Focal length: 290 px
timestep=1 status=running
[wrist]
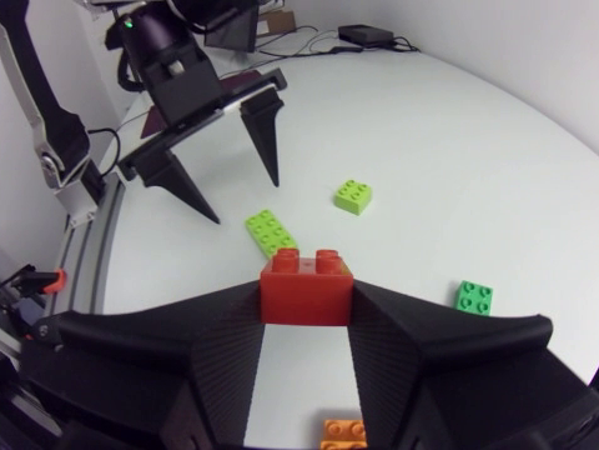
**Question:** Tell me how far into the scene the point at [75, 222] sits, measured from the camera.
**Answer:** Roughly 328 mm from the viewpoint.

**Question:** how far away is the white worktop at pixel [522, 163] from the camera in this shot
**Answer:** About 331 mm.

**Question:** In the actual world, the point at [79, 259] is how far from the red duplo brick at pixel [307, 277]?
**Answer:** It comes to 339 mm.

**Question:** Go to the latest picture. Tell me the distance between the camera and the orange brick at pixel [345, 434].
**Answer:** The depth is 153 mm.

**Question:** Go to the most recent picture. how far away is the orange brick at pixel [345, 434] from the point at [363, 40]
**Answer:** My estimate is 1042 mm.

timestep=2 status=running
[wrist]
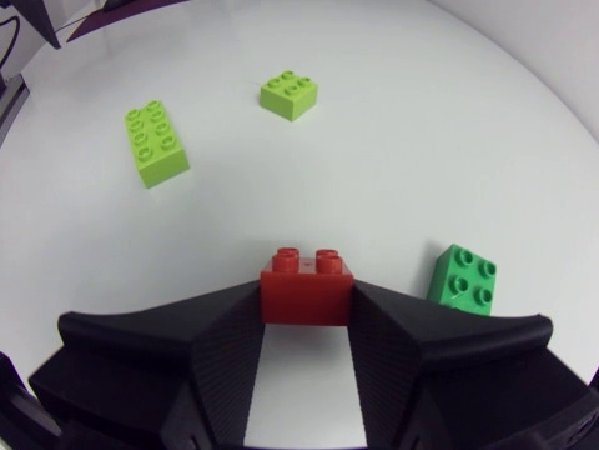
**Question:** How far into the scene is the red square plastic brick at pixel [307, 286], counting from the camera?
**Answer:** I'd estimate 101 mm.

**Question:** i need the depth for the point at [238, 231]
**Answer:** Around 150 mm.

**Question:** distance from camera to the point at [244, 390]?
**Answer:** Maybe 76 mm.

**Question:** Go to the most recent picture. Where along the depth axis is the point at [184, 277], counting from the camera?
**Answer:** That's 135 mm.

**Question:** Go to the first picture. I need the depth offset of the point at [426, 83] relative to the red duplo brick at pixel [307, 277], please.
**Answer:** Around 459 mm deeper.

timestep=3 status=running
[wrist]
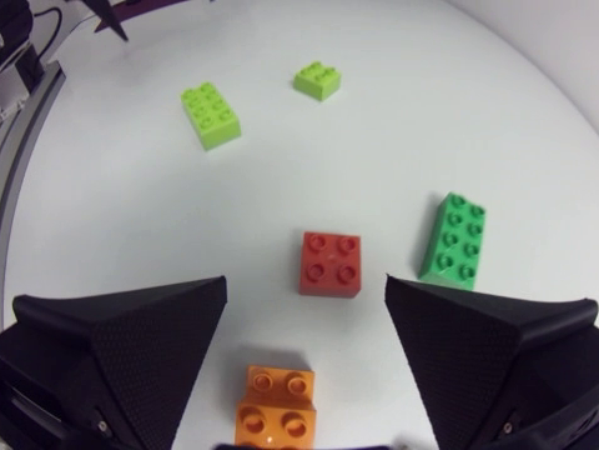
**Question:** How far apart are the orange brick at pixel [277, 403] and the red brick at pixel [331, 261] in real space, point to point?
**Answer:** It's about 76 mm.

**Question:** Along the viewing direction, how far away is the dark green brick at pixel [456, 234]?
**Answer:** 154 mm or so.

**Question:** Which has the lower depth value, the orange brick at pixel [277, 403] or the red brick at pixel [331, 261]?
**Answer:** Closer: the orange brick

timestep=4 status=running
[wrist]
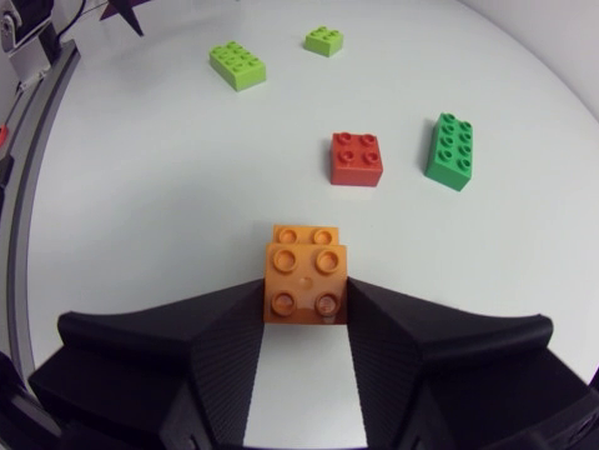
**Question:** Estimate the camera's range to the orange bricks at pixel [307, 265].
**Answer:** The depth is 112 mm.

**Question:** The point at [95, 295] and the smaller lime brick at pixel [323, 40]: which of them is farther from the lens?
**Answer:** The smaller lime brick at pixel [323, 40] is the more distant one.

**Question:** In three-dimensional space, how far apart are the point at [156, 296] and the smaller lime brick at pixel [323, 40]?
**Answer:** It's about 278 mm.

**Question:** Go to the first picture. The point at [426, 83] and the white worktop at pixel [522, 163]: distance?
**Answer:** Looks like 335 mm.

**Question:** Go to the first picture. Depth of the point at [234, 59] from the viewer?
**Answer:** Around 964 mm.

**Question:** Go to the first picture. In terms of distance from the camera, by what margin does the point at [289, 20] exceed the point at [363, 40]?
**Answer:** Around 829 mm, I think.

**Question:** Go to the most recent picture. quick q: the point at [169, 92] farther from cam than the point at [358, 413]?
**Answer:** Yes

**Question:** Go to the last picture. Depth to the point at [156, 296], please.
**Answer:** About 150 mm.

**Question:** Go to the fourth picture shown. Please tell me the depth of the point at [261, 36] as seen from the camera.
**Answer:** 289 mm or so.

